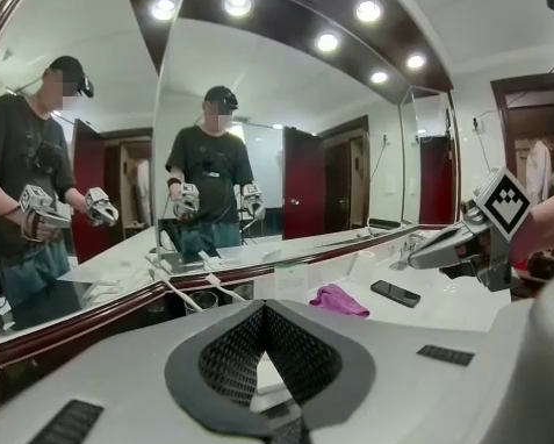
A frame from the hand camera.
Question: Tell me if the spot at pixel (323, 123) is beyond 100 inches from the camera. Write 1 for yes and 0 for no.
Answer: 0

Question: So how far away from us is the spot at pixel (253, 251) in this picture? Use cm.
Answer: 100.9 centimetres, roughly.

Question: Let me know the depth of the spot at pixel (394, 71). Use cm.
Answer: The depth is 82.5 centimetres.

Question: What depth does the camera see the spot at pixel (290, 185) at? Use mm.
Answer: It's about 1929 millimetres away.

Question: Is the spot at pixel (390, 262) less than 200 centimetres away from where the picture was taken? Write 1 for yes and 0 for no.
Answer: 1

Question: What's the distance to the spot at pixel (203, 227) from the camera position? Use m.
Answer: 0.995 metres, roughly.

